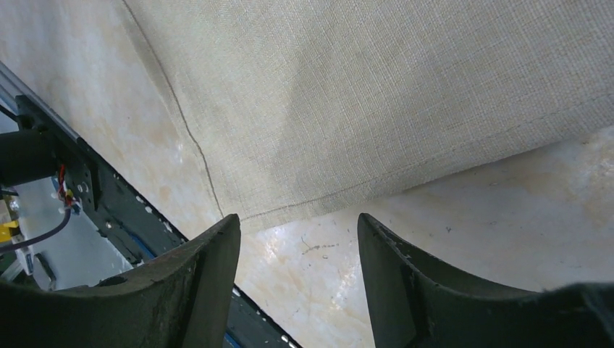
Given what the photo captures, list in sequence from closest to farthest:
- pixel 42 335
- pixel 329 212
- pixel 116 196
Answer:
pixel 42 335 → pixel 329 212 → pixel 116 196

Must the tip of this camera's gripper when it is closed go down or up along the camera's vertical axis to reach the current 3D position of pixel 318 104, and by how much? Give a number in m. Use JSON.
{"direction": "up", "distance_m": 0.057}

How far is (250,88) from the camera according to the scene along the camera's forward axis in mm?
182

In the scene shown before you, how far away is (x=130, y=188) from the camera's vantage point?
1.076 feet

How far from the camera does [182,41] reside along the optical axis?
20.4 centimetres

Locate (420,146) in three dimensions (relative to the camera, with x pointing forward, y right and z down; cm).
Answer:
(13.7, 4.9, -1.3)

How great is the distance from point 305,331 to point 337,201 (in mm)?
117

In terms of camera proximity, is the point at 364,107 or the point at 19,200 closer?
the point at 364,107

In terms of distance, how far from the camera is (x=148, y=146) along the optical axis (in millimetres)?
276

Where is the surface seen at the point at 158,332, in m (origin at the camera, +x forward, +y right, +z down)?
(0.064, -0.031, 0.032)

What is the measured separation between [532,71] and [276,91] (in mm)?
115

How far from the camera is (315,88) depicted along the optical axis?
157mm

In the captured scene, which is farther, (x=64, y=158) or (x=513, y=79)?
(x=64, y=158)

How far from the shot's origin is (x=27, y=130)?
1.242 feet

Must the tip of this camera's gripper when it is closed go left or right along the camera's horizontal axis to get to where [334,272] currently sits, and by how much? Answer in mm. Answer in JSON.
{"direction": "right", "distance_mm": 21}

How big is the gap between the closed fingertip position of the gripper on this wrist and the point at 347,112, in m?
0.056

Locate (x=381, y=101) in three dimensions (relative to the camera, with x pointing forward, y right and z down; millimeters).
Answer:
(140, 33, -34)

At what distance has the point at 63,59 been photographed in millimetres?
321

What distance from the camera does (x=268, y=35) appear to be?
0.534 ft

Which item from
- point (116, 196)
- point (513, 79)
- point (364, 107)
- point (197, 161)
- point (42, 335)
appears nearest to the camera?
point (42, 335)

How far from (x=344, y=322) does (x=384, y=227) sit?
110 mm

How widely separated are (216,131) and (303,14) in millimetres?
98

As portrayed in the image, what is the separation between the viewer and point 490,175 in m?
0.124

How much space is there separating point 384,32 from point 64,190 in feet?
1.589

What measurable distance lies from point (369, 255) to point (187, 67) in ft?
0.558

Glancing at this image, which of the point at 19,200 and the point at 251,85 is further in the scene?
the point at 19,200

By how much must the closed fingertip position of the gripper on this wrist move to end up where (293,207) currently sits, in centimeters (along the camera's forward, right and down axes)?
(4.5, -0.4, -0.1)
